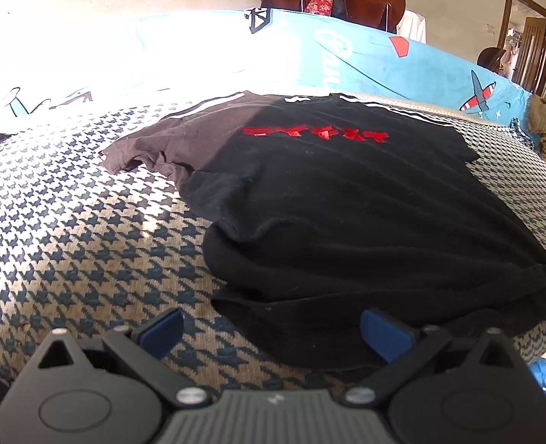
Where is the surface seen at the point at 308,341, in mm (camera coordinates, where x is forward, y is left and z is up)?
(150, -20, -67)

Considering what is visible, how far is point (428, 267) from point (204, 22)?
54.2cm

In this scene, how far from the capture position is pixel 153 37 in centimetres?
42.6

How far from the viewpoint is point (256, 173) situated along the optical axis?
0.936ft

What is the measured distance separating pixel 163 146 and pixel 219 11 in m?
0.355

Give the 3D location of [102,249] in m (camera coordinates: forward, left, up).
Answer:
(0.208, 0.142, -0.021)

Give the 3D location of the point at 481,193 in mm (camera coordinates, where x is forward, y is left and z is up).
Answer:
(307, -278, 43)

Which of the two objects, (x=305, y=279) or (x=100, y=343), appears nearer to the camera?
(x=100, y=343)

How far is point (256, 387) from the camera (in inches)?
5.54

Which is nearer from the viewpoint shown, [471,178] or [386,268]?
[386,268]

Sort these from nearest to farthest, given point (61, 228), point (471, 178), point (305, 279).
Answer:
1. point (305, 279)
2. point (61, 228)
3. point (471, 178)

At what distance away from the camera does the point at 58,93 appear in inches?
16.12

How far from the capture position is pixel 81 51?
393 millimetres

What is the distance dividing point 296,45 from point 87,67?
41.5 cm

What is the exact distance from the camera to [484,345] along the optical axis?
0.226ft

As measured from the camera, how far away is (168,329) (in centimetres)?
11.5

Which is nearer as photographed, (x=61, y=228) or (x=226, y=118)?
(x=61, y=228)

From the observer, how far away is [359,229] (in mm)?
240

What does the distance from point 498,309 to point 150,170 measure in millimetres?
356

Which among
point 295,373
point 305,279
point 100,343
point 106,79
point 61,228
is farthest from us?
point 106,79

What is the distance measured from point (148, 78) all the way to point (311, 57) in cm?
32.1

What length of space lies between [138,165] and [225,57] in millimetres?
305

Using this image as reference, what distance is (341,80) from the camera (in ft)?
1.773
